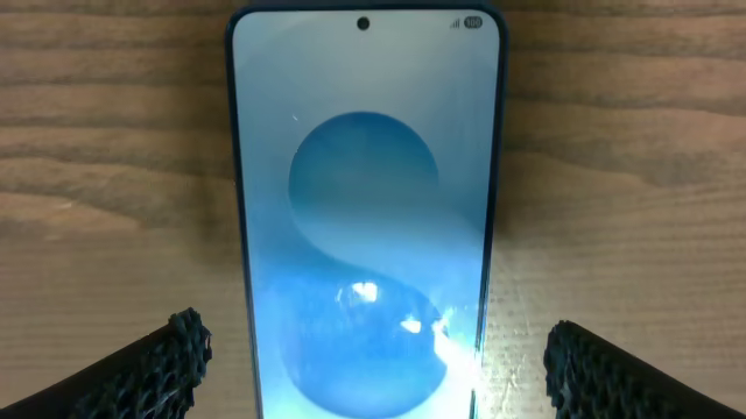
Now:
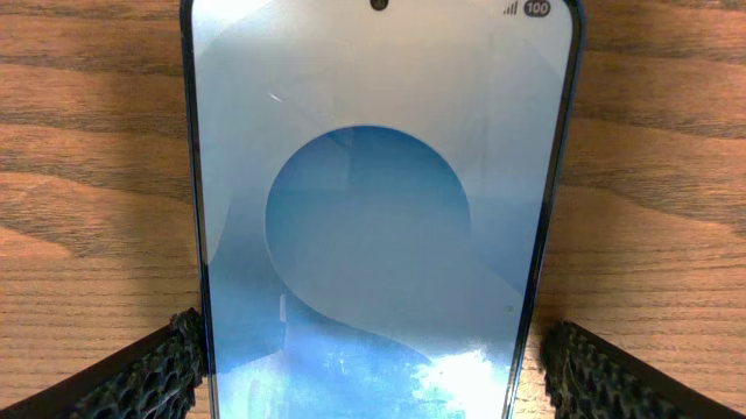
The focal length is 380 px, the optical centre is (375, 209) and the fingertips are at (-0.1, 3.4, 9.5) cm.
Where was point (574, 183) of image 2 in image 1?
[517, 149]
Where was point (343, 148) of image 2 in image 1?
[344, 130]
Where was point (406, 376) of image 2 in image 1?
[401, 301]
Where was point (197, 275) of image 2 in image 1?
[238, 236]
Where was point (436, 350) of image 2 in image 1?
[422, 281]
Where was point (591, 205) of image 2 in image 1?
[531, 166]
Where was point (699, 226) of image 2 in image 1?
[616, 178]
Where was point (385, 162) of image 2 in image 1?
[374, 139]
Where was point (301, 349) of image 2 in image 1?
[319, 287]
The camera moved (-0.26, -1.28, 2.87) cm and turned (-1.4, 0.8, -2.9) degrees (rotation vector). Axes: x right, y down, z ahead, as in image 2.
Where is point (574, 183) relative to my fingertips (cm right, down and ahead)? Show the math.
In image 1: (517, 149)
Lens distortion: small
Corrected for the turn = (517, 149) rotated by (1.4, -0.8, 2.9) degrees = (515, 147)
Shift in x = 515 - 574 = -59 px
Pixels from centre = 515 - 375 = 140 px
Depth = (focal length * move right - pixels from centre * move ahead) / shift = (380 * (-0.26) - 140 * 2.87) / (-59) = (-98.8 - 401.8) / (-59) = -500.6 / (-59) = 8.5 cm
Right of the camera = (x - centre x) * depth / focal length = (574 - 375) * 8.5 / 380 = 4.5 cm
Down from the camera = (y - centre y) * depth / focal length = (183 - 209) * 8.5 / 380 = -0.6 cm
Offset = (right, down, depth) - fingertips = (4.5, -0.6, 8.5) - (-0.1, 3.4, 9.5) = (4.6, -4.0, -1.0) cm
Between the fingers? no
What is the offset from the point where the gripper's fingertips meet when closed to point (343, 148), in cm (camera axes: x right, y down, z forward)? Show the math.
In image 1: (344, 130)
Lens distortion: small
Corrected for the turn = (344, 130) rotated by (1.4, -0.8, 2.9) degrees = (343, 119)
Shift in y = 119 - 148 = -29 px
Pixels from centre = 119 - 209 = -90 px
Depth = (focal length * move down - pixels from centre * move ahead) / shift = (380 * (-1.28) - (-90) * 2.87) / (-29) = (-486.4 - (-258.3)) / (-29) = -228.1 / (-29) = 7.9 cm
Right of the camera = (x - centre x) * depth / focal length = (343 - 375) * 7.9 / 380 = -0.7 cm
Down from the camera = (y - centre y) * depth / focal length = (148 - 209) * 7.9 / 380 = -1.3 cm
Offset = (right, down, depth) - fingertips = (-0.7, -1.3, 7.9) - (-0.1, 3.4, 9.5) = (-0.6, -4.7, -1.6) cm
Between the fingers? no
